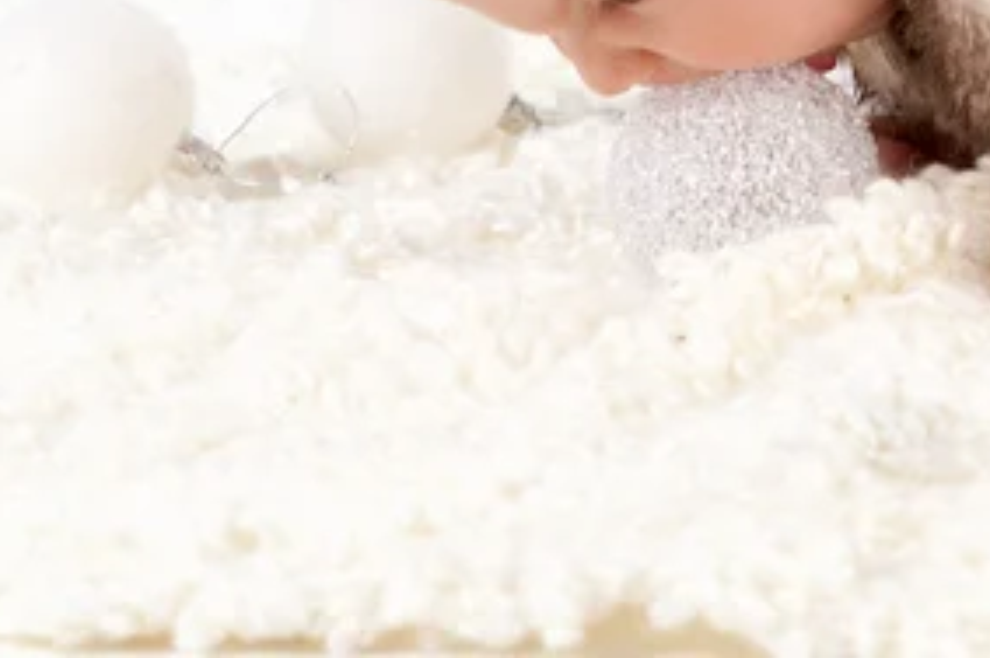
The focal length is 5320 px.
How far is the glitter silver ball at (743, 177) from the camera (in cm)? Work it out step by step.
Opposite edges: (606, 198), (874, 139)
Actual size ≈ 6.4 cm
Size in the image = sqrt((874 - 606)^2 + (198 - 139)^2) = 274 px
Distance = focal length * actual size / size in the image = 5320 * 6.4 / 274 = 124.3 cm
